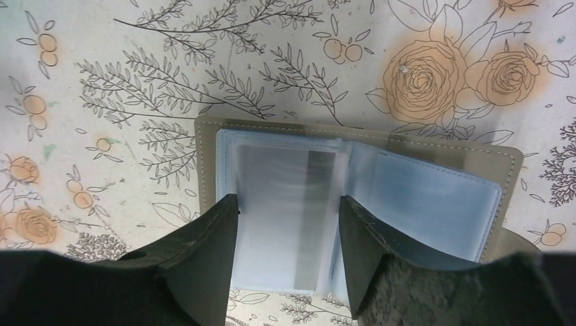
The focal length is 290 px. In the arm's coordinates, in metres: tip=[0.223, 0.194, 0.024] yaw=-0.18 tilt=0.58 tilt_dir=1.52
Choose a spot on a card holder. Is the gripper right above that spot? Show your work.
Card holder: pixel (291, 173)
Going straight down, the gripper lands at: (290, 199)
Gap right in the image ≈ 0.001 m
Gap up in the image ≈ 0.014 m
Image right, in the arm's axes = (cos(yaw), sin(yaw)) = (cos(-0.18), sin(-0.18)) = (0.984, -0.179)
Image up, in the arm's axes = (-sin(yaw), cos(yaw)) = (0.179, 0.984)
Move = gap right · image right + gap up · image up = 0.001 · (0.984, -0.179) + 0.014 · (0.179, 0.984) = (0.003, 0.014) m
Goal = tip + move = (0.223, 0.194) + (0.003, 0.014) = (0.226, 0.208) m
Distance to move = √(0.003² + 0.014²) = 0.014 m
Lined up (within 0.02 m)? 0.014 < 0.02, so yes
